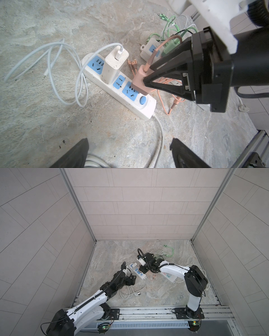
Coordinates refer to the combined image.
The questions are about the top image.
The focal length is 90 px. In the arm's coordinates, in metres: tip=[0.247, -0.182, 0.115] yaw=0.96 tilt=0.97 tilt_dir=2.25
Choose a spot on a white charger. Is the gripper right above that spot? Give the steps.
White charger: at (114, 64)
Where the gripper would land: (107, 140)
Gap right in the picture ≈ -0.016 m (measured in the arm's xy plane; from this camera angle, the point appears right of the landing spot)
Gap up in the picture ≈ 0.105 m
Picture right, in the arm's axes = (cos(yaw), sin(yaw)) = (cos(0.96), sin(0.96)) = (0.574, 0.819)
Picture up, in the arm's axes = (-sin(yaw), cos(yaw)) = (-0.819, 0.574)
Move = gap right × picture right + gap up × picture up = -0.016 × (0.574, 0.819) + 0.105 × (-0.819, 0.574) = (-0.095, 0.047) m
Goal = tip + move = (0.247, -0.182) + (-0.095, 0.047) = (0.152, -0.135) m
Length of the move = √((-0.095)² + 0.047²) = 0.106 m
Lined up (within 0.02 m)? 0.106 ≥ 0.02, so no
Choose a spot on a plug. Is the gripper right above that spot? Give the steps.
Plug: at (139, 81)
Where the gripper would land: (107, 140)
Gap right in the picture ≈ 0.037 m
Gap up in the picture ≈ 0.094 m
Picture right, in the arm's axes = (cos(yaw), sin(yaw)) = (cos(0.96), sin(0.96)) = (0.574, 0.819)
Picture up, in the arm's axes = (-sin(yaw), cos(yaw)) = (-0.819, 0.574)
Move = gap right × picture right + gap up × picture up = 0.037 × (0.574, 0.819) + 0.094 × (-0.819, 0.574) = (-0.056, 0.084) m
Goal = tip + move = (0.247, -0.182) + (-0.056, 0.084) = (0.191, -0.098) m
Length of the move = √((-0.056)² + 0.084²) = 0.101 m
Lined up (within 0.02 m)? 0.101 ≥ 0.02, so no
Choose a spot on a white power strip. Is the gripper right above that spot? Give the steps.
White power strip: at (145, 112)
Where the gripper would land: (107, 140)
Gap right in the picture ≈ 0.072 m
Gap up in the picture ≈ 0.053 m
Picture right, in the arm's axes = (cos(yaw), sin(yaw)) = (cos(0.96), sin(0.96)) = (0.574, 0.819)
Picture up, in the arm's axes = (-sin(yaw), cos(yaw)) = (-0.819, 0.574)
Move = gap right × picture right + gap up × picture up = 0.072 × (0.574, 0.819) + 0.053 × (-0.819, 0.574) = (-0.002, 0.089) m
Goal = tip + move = (0.247, -0.182) + (-0.002, 0.089) = (0.245, -0.093) m
Length of the move = √((-0.002)² + 0.089²) = 0.089 m
Lined up (within 0.02 m)? 0.089 ≥ 0.02, so no
